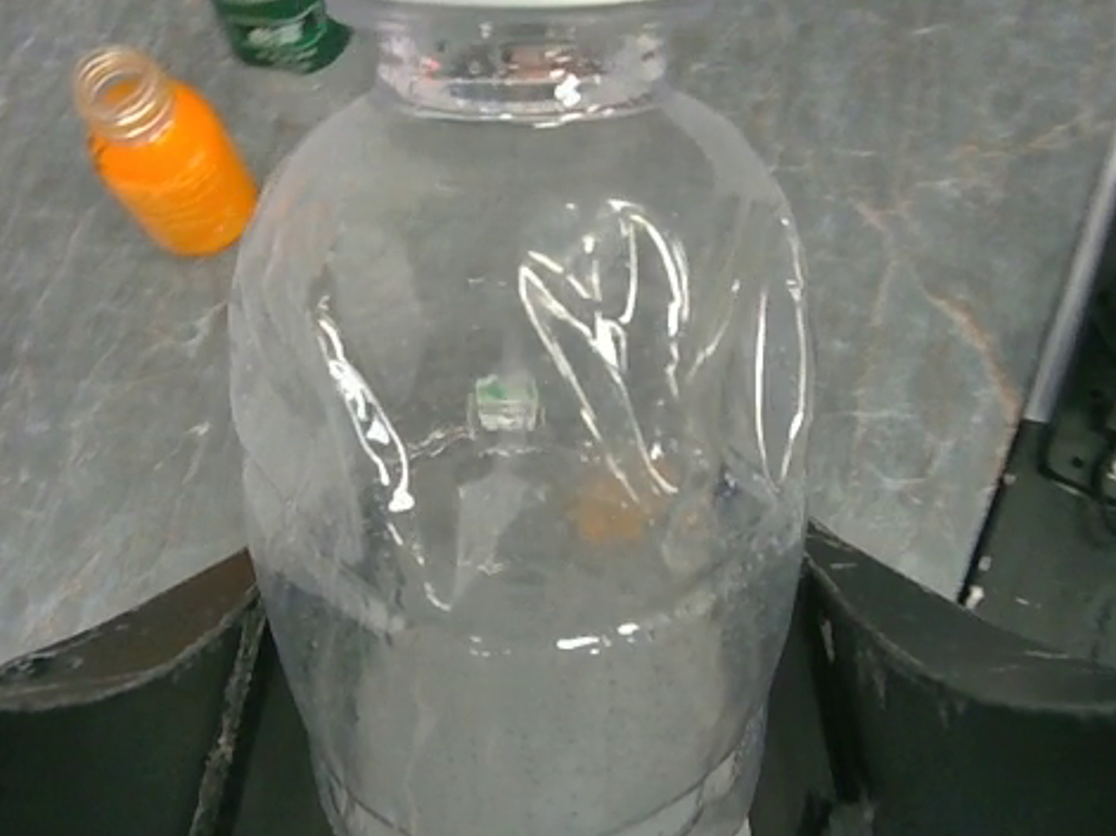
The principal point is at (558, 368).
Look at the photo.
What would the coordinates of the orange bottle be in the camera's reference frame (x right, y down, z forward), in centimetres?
(-18.5, -10.0, 43.1)
